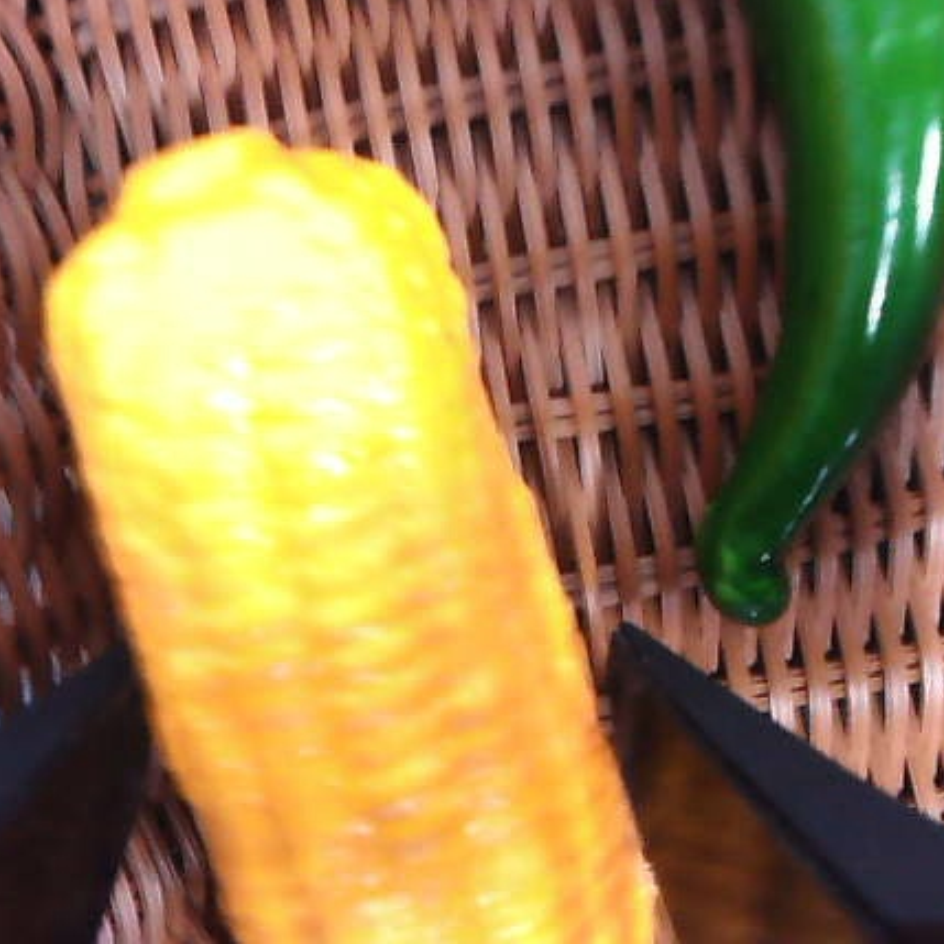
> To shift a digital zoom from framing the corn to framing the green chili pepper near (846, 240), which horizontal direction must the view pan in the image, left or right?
right
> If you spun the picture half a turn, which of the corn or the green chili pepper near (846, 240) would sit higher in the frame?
the corn
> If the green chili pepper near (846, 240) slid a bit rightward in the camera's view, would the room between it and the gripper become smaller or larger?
larger
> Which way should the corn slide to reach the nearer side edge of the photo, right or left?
left
